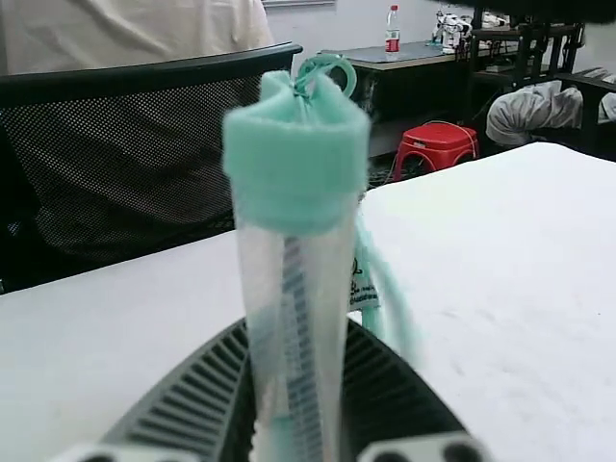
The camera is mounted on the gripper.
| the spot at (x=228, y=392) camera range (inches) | 4 |
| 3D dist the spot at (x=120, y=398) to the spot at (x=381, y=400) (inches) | 10 |
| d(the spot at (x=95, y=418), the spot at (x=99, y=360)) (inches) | 2 |
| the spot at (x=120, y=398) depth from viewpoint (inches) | 11 |
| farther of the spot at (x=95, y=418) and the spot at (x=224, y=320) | spot at (x=224, y=320) |
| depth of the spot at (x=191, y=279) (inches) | 15 |
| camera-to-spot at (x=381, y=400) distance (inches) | 4 |
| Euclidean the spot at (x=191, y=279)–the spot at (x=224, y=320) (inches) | 3 |
